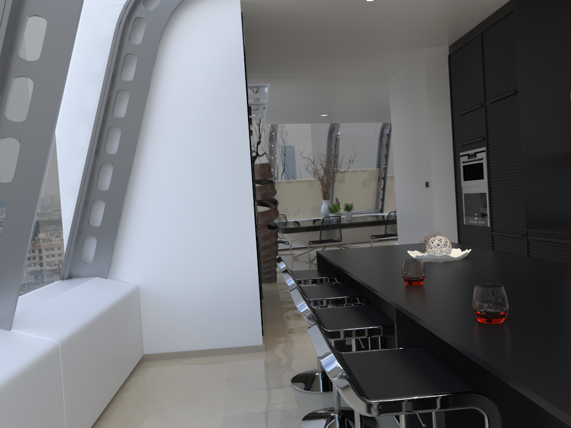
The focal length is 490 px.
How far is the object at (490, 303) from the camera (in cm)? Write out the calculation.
Edge pixels: (490, 283), (490, 323)
True size ≈ 11.7 cm
Size in pixels = 323 - 283 = 40 px
Distance from the camera = focal length · true size / size in pixels = 490 · 11.7 / 40 = 143.3 cm
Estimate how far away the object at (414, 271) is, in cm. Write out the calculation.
Edge pixels: (413, 258), (413, 285)
True size ≈ 11.4 cm
Size in pixels = 285 - 258 = 27 px
Distance from the camera = focal length · true size / size in pixels = 490 · 11.4 / 27 = 206.9 cm
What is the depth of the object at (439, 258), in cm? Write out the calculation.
Edge pixels: (408, 253), (470, 251)
True size ≈ 35.5 cm
Size in pixels = √((470 - 408)² + (253 - 251)²) = 62 px
Distance from the camera = focal length · true size / size in pixels = 490 · 35.5 / 62 = 280.6 cm
